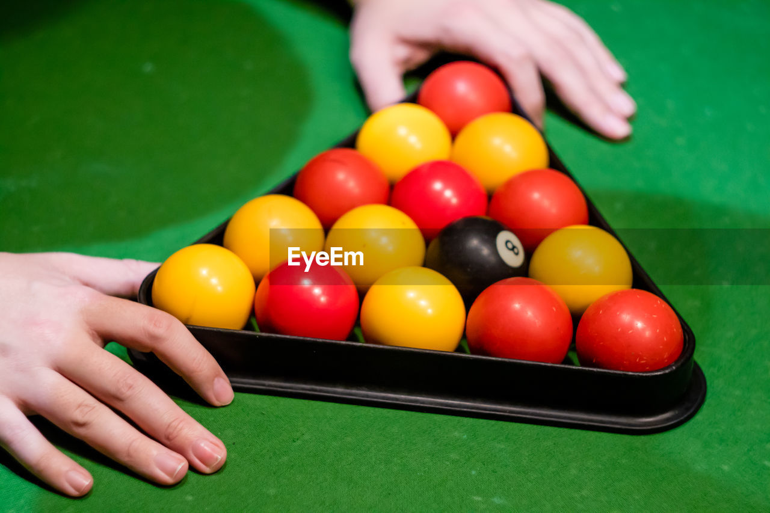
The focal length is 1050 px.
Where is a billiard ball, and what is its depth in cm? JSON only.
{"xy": [520, 322], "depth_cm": 50.1}
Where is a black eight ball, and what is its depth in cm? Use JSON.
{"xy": [476, 255], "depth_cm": 53.5}
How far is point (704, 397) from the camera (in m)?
0.511
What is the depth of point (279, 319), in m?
0.513
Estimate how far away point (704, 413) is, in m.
0.505
